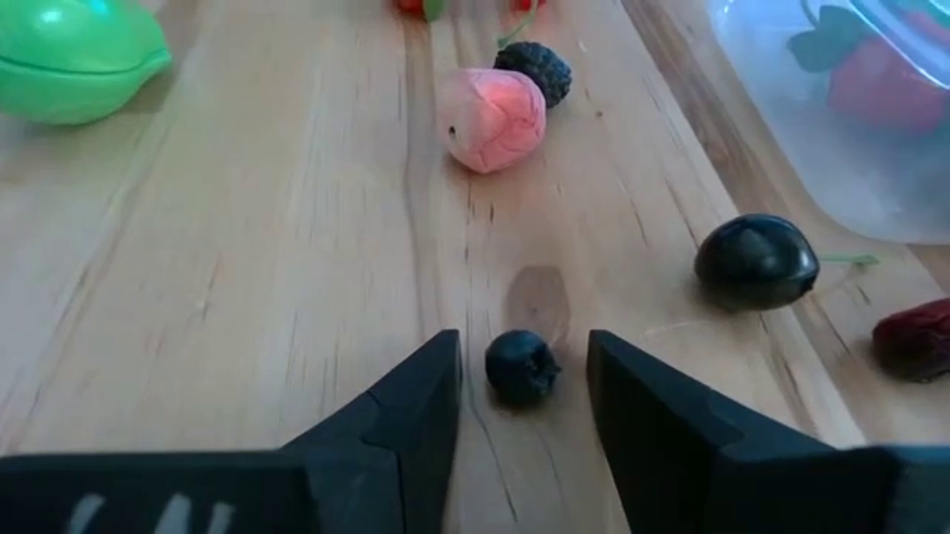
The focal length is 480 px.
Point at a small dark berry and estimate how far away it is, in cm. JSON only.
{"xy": [521, 368], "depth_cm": 10.2}
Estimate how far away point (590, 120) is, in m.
0.166
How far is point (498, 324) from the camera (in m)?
0.118
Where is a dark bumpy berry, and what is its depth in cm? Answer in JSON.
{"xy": [533, 70], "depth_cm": 15.1}
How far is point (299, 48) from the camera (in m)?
0.189
